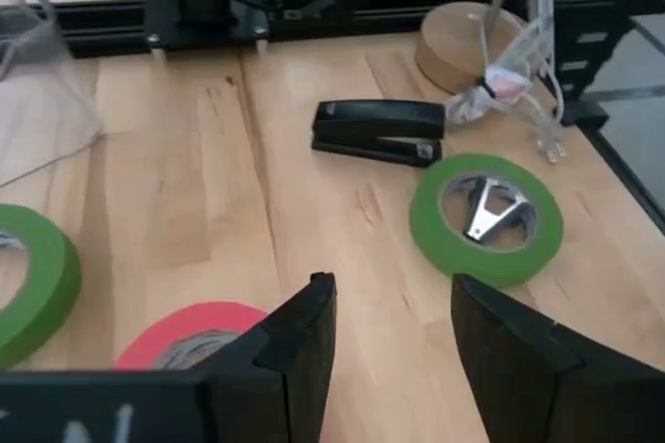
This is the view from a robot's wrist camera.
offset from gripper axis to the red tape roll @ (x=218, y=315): 99 mm to the left and 83 mm down.
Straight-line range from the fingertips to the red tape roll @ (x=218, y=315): 174 mm.
